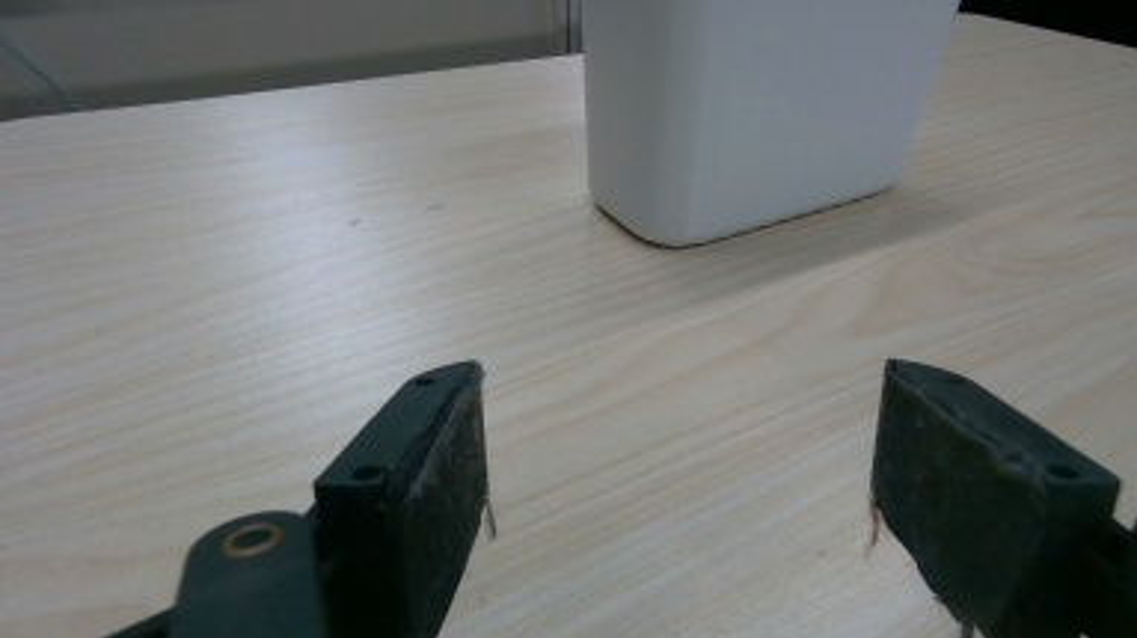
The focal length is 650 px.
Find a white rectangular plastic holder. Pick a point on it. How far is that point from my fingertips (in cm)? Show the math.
Where the fingertips would meet: at (684, 399), depth ≈ 11.4 cm
White rectangular plastic holder: at (758, 96), depth ≈ 22.3 cm
Forward = object depth - fingertip depth = 22.3 - 11.4 = 10.9 cm
Right of the fingertips ≈ 3.5 cm
Down from the fingertips ≈ -9.8 cm
Total distance = sqrt(forward^2 + right^2 + down^2) = sqrt(10.9^2 + 3.5^2 + (-9.8)^2) = 15.1 cm
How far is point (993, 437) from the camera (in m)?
0.072
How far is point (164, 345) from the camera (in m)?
0.195
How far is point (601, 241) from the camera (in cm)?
25.6
